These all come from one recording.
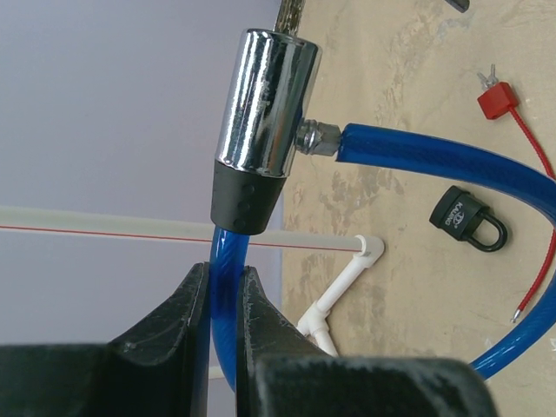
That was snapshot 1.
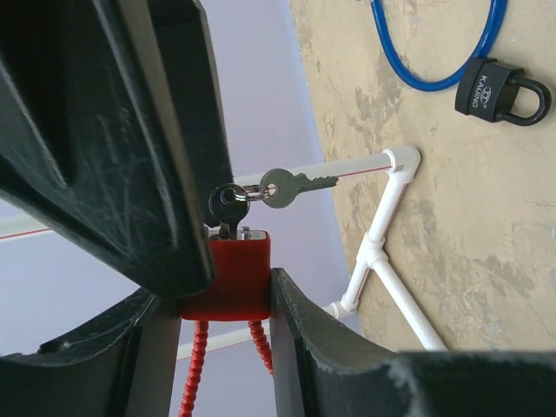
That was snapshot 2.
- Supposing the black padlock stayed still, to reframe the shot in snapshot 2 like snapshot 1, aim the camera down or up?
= up
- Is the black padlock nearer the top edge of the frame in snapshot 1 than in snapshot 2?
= no
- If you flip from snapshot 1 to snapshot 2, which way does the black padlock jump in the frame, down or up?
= up
